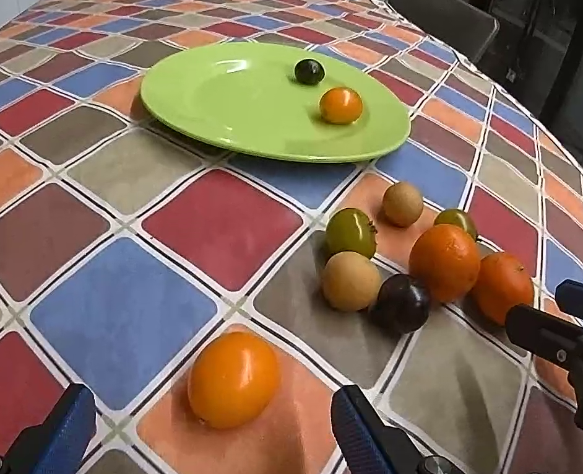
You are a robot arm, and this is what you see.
The depth at the point at (273, 37) is 459 millimetres.
For the point at (260, 80) versus the point at (395, 140), closer to the camera is the point at (395, 140).
The point at (247, 287) has a depth from the camera of 179 millimetres.
In this image, the depth of the point at (447, 49) is roughly 636 millimetres.
Taking depth into account, the point at (247, 287) and the point at (260, 80) are 229 millimetres apart.
